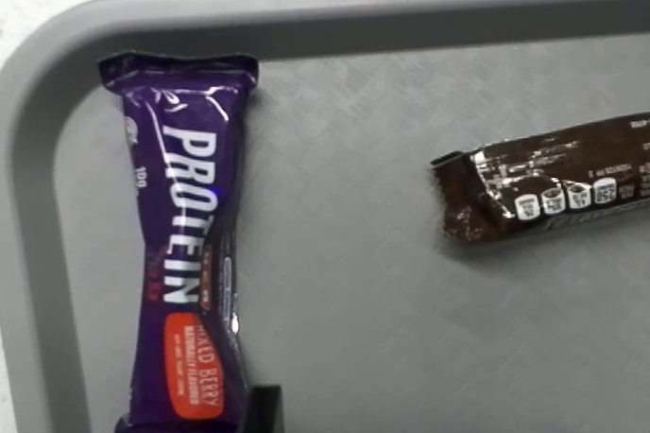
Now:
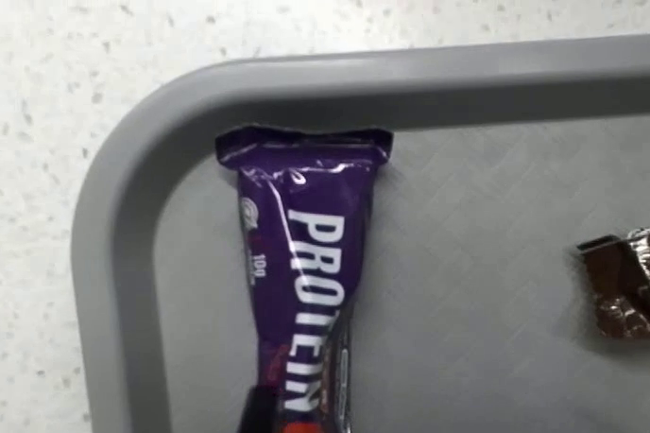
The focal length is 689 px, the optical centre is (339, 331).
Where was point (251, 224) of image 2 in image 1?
[133, 140]
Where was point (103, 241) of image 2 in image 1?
[3, 159]
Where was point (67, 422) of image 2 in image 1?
out of view
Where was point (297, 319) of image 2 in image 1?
[173, 221]
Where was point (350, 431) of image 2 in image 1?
[236, 332]
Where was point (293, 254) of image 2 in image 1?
[167, 164]
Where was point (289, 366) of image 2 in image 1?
[166, 263]
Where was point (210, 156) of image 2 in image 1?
[99, 84]
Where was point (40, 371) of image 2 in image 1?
out of view
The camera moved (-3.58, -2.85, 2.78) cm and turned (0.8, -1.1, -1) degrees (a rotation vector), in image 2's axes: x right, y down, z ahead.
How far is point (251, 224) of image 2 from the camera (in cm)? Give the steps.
Match in image 1: (133, 140)
Lens distortion: small
With the camera's turn undone = (133, 140) rotated by (-0.8, 1.1, 1) degrees = (151, 148)
Disparity in x = 151 - 251 = -100 px
Pixels from centre = 151 - 339 = -188 px
Depth = (focal length · move right - pixels from centre · move ahead) / disparity = (689 · (-3.58) - (-188) · 2.78) / (-100) = (-2466.62 - (-522.64)) / (-100) = -1943.98 / (-100) = 19.4 cm
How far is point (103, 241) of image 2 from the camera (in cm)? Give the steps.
Match in image 1: (3, 159)
Lens distortion: small
With the camera's turn undone = (3, 159) rotated by (-0.8, 1.1, 1) degrees = (23, 165)
Disparity in x = 23 - 103 = -80 px
Pixels from centre = 23 - 339 = -316 px
Depth = (focal length · move right - pixels from centre · move ahead) / disparity = (689 · (-3.58) - (-316) · 2.78) / (-80) = (-2466.62 - (-878.48)) / (-80) = -1588.14 / (-80) = 19.9 cm
